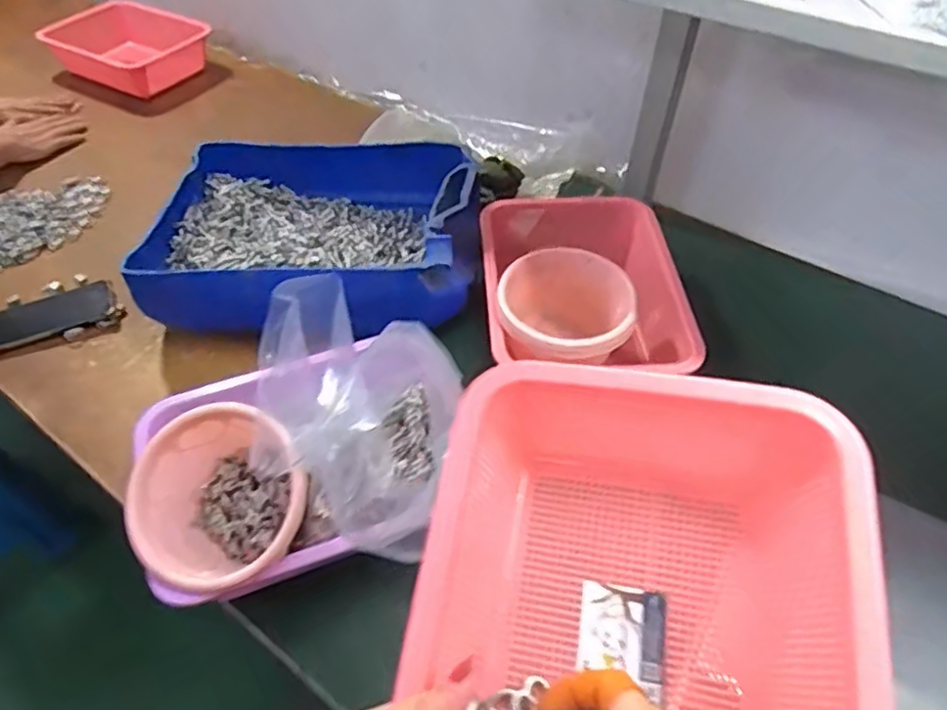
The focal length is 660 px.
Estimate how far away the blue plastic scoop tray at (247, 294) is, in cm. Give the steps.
Edges: (125, 258), (479, 258)
Real span ≈ 45.5 cm
Span in the image = 479 - 125 = 354 px
Distance = focal length * real span / span in the image = 660 * 45.5 / 354 = 84.8 cm
